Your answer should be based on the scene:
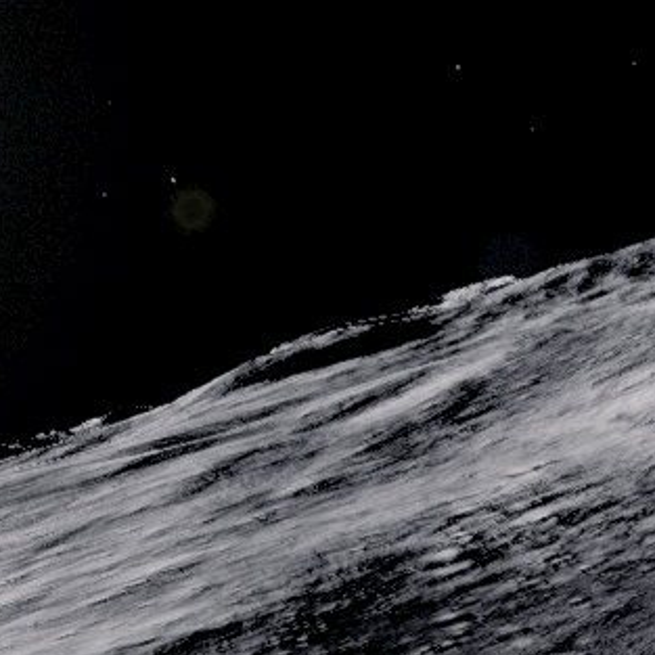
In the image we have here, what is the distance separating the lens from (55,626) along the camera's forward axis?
2201 centimetres

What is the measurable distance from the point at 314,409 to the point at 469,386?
25.4 metres

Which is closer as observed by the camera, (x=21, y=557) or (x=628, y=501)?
(x=628, y=501)

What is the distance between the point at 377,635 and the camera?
16311 mm

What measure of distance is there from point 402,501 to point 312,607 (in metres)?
10.1

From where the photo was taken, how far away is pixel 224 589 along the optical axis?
2210 cm

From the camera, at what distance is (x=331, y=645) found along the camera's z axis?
16263 millimetres

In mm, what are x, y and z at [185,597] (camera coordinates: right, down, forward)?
(-4389, 8184, 22124)

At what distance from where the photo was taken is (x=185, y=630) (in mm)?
19029

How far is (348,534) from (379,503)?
403 cm

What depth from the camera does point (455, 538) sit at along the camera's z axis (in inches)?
862

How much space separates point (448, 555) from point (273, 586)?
17.4 ft

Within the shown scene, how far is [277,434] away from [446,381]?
57.1 ft

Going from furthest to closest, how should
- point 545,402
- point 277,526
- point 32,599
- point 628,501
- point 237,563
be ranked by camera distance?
point 545,402
point 277,526
point 32,599
point 237,563
point 628,501

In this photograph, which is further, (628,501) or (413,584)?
(628,501)

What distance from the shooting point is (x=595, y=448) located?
93.7 feet

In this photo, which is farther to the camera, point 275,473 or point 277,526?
point 275,473

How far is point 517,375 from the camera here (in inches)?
2092

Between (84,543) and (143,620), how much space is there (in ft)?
58.5

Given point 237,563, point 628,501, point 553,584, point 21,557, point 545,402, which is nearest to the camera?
point 553,584

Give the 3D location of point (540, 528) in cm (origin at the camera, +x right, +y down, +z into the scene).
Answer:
(632, 581, 2086)

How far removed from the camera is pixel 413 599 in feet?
58.7

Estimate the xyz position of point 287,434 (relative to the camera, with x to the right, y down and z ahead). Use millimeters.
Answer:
(-3717, 9725, 65186)
